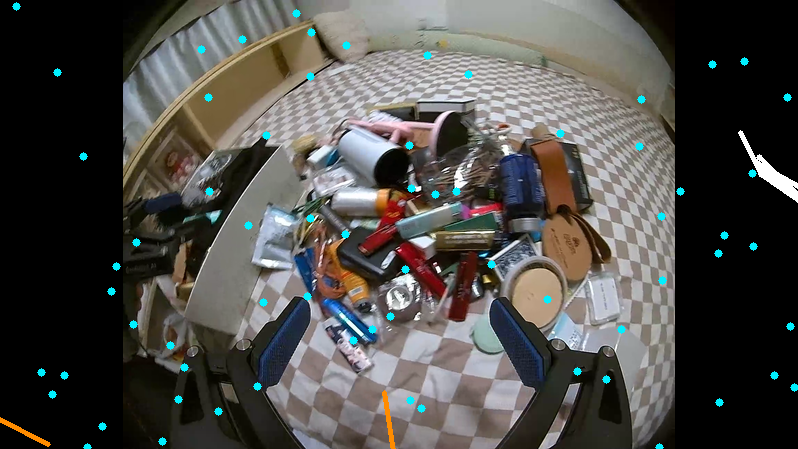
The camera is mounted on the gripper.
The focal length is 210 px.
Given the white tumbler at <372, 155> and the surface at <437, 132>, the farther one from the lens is the white tumbler at <372, 155>.
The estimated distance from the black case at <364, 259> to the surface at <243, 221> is 18.7cm.
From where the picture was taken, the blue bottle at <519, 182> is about 20.3cm away.
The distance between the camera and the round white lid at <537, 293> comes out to 18.9cm.
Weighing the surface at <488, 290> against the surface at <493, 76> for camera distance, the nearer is the surface at <488, 290>.
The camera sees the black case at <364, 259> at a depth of 24.9cm.
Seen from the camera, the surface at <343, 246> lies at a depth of 26.0cm.
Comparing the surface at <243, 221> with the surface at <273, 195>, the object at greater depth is the surface at <273, 195>.
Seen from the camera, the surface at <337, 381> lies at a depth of 20.3cm.
